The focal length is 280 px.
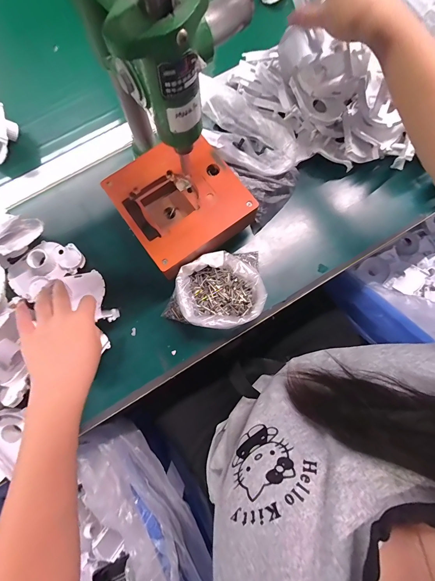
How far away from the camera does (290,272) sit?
1.364 ft

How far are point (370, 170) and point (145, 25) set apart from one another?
16.25 inches

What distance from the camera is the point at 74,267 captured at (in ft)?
1.327

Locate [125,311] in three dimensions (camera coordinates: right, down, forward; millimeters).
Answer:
(-133, 31, 406)

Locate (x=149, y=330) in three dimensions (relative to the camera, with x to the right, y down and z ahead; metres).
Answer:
(-0.097, 0.058, 0.405)

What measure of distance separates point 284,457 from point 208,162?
348 mm

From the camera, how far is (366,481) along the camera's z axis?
0.713 feet

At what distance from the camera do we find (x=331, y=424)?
266 mm

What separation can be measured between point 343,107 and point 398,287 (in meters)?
0.454

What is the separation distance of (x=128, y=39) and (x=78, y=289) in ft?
0.981

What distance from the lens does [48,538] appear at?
0.229 metres

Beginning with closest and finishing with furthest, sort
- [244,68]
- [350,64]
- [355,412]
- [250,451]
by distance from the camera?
1. [355,412]
2. [250,451]
3. [350,64]
4. [244,68]

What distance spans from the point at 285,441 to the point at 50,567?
0.711 feet

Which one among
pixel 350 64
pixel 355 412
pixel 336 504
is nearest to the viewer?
pixel 336 504

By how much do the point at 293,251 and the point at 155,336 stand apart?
0.240 meters

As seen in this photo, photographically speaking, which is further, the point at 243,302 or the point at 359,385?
the point at 243,302

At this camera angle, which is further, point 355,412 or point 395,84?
point 395,84

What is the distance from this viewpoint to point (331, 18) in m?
0.309

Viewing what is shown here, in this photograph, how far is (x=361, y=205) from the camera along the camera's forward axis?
1.674 ft

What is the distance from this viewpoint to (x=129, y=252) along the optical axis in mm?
425

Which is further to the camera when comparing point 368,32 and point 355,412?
point 368,32

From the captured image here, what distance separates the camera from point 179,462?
0.706 metres

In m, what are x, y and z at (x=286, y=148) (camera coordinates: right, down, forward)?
(0.102, -0.210, 0.415)
